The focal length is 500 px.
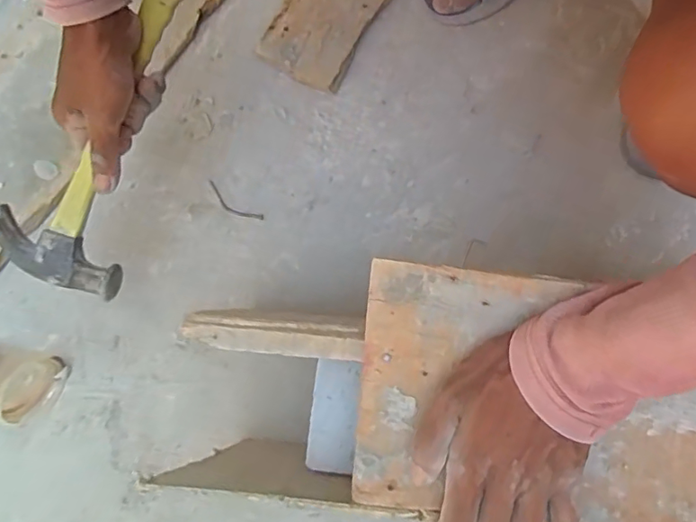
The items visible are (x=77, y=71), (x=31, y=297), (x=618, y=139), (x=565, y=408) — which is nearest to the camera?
(x=565, y=408)

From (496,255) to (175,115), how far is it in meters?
0.394

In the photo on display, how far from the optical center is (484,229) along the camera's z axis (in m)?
0.532

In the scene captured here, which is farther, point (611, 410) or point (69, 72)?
point (69, 72)

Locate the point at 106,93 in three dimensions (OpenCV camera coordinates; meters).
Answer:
(-0.185, -0.132, 0.403)

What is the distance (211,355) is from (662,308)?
1.432 feet

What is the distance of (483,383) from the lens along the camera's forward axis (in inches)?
12.11

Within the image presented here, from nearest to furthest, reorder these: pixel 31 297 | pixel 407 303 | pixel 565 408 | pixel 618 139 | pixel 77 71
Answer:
pixel 565 408 < pixel 407 303 < pixel 77 71 < pixel 618 139 < pixel 31 297

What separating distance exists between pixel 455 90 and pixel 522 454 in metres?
0.395

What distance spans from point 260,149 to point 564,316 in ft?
1.302

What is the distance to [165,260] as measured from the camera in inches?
22.62

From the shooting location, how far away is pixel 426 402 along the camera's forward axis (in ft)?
1.148

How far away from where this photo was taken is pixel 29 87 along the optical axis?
58.6 cm

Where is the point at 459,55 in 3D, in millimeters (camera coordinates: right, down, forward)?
(129, -238, 546)

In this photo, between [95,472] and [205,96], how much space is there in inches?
16.16

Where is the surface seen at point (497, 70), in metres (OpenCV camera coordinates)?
(0.173, -0.219, 0.540)

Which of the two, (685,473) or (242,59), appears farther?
(242,59)

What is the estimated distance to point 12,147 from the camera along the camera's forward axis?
0.584m

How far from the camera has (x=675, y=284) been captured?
0.249 meters

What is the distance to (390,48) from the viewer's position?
563 mm

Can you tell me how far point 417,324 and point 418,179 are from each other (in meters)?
0.246

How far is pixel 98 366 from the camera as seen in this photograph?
1.871 feet

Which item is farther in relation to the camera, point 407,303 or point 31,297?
point 31,297
